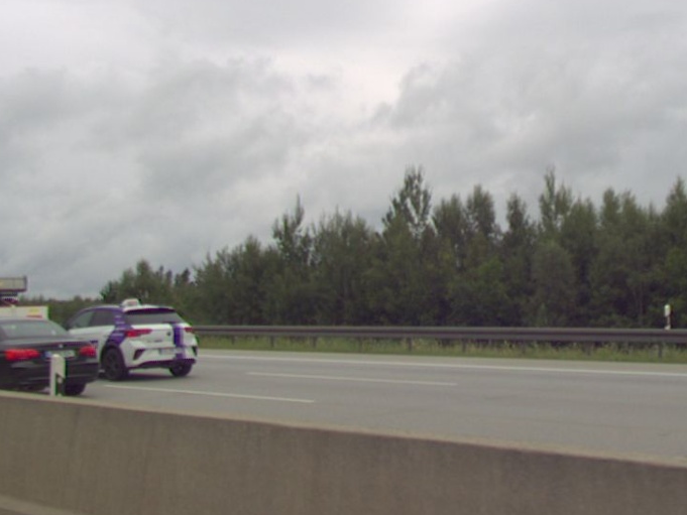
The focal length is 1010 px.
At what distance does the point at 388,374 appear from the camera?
70.8ft

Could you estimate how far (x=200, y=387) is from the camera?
14914mm

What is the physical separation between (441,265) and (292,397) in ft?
190

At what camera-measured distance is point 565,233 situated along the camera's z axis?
68972 millimetres

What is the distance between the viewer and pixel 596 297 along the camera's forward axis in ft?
199

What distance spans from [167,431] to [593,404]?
6102mm

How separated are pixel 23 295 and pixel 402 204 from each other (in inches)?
1867

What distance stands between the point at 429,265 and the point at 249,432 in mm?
62590

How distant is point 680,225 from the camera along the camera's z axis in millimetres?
61775

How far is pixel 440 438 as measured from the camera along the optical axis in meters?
11.3

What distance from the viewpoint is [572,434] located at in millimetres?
11128

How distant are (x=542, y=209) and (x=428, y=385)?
54619 millimetres

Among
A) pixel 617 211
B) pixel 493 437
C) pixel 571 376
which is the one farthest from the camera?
pixel 617 211

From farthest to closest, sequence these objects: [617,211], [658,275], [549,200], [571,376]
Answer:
[549,200] → [617,211] → [658,275] → [571,376]

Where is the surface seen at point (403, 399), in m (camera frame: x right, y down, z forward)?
(0.97, 2.20, 15.89)

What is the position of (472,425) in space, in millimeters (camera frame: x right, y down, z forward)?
(1612, 2032, 12317)

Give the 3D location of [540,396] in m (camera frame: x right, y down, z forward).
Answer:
(3.17, 2.17, 15.89)

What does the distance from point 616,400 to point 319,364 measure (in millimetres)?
12658

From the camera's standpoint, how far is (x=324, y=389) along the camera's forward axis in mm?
18413

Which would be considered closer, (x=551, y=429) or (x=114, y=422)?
(x=551, y=429)

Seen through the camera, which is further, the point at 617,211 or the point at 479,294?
the point at 479,294

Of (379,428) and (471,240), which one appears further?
(471,240)

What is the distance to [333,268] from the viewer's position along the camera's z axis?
7796 centimetres
